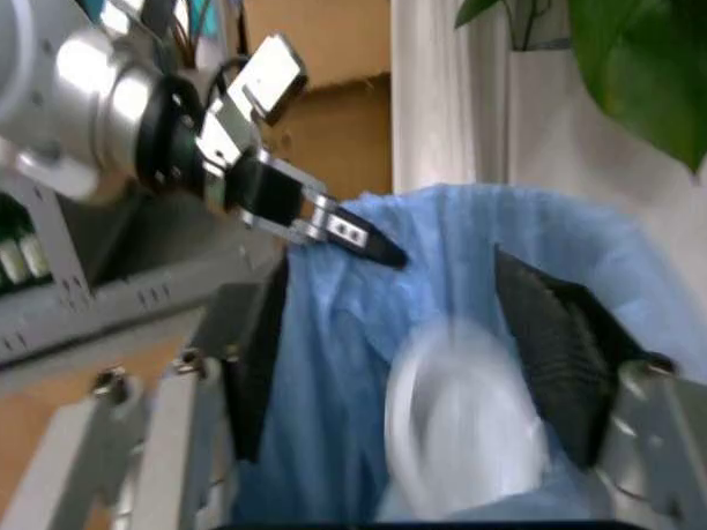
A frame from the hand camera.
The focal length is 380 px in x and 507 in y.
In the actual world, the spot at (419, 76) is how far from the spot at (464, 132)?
Approximately 5.2 in
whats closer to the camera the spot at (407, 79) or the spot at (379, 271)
The spot at (379, 271)
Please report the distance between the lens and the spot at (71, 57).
Approximately 10.1 in
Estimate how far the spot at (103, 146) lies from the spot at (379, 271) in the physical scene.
Approximately 8.4 in
